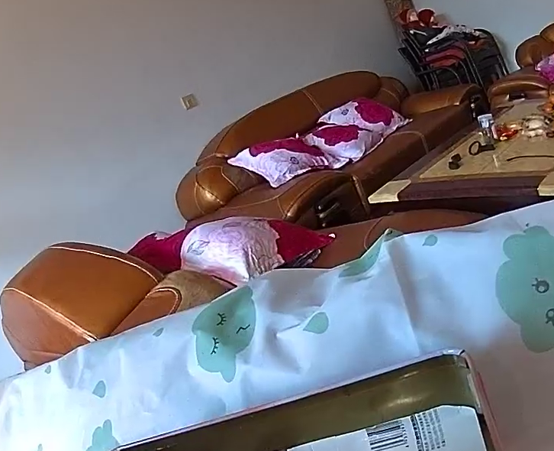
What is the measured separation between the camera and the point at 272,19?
334.5 centimetres

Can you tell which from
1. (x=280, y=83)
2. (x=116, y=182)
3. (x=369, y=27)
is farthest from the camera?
(x=369, y=27)

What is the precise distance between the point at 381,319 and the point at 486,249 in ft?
0.21

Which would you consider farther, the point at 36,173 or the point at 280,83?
the point at 280,83

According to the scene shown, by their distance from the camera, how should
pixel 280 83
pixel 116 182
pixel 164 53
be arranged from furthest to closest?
pixel 280 83 > pixel 164 53 > pixel 116 182

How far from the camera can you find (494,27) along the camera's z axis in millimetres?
3662

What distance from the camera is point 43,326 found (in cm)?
128.0

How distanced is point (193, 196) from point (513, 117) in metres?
1.71

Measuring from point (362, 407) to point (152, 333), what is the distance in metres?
0.16

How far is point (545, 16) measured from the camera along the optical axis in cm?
330.3

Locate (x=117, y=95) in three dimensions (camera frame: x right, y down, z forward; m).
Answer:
(-0.940, -0.795, 2.592)

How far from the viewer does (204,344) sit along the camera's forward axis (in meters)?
0.27

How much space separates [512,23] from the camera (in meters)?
3.54

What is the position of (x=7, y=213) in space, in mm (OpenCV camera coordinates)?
(-1395, -149, 2150)

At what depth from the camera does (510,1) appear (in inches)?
136.40

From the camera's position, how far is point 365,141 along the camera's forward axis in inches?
105.77

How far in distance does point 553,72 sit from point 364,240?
2409mm

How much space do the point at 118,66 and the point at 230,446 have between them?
9.140ft

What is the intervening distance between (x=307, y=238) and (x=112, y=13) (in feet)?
6.84

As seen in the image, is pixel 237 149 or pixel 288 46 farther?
pixel 288 46

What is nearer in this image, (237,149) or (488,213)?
(488,213)

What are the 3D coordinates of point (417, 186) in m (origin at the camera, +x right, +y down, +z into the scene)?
(0.482, -0.149, 1.601)

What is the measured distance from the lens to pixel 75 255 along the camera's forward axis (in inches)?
51.90
